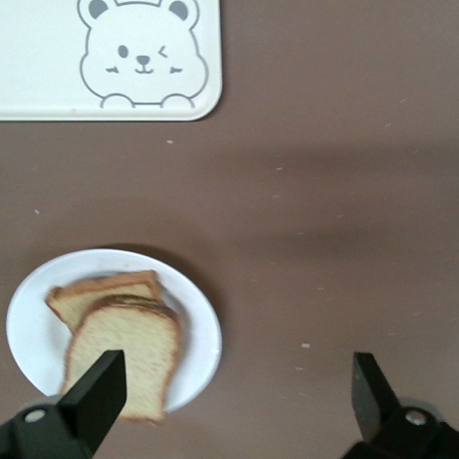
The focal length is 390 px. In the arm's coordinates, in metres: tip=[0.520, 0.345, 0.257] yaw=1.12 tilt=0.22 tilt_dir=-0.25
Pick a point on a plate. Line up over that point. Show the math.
Plate: pixel (39, 339)
Spot straight below the gripper: (244, 199)
Error right in the image: about -0.231 m
Error up in the image: about -0.147 m
Image right, in the arm's axes = (cos(yaw), sin(yaw)) = (cos(1.12), sin(1.12)) = (0.436, 0.900)
Image up, in the arm's axes = (-sin(yaw), cos(yaw)) = (-0.900, 0.436)
Move = error right * image right + error up * image up = -0.231 * (0.436, 0.900) + (-0.147) * (-0.900, 0.436) = (0.032, -0.272) m
Goal = tip + move = (0.520, 0.345) + (0.032, -0.272) = (0.552, 0.073) m
Distance to move = sqrt(0.032^2 + (-0.272)^2) = 0.274 m
Lined up to begin with (within 0.02 m)? 0.274 >= 0.02, so no
